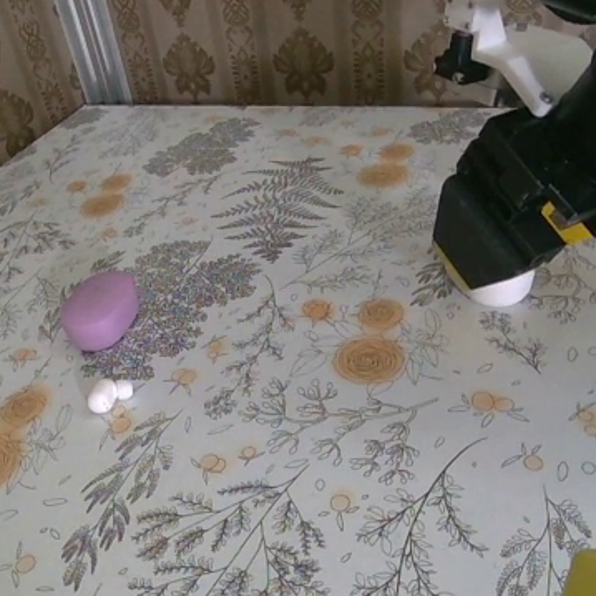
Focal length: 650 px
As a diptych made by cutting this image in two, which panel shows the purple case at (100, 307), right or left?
Left.
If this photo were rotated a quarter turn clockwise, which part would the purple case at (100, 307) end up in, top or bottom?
Top.
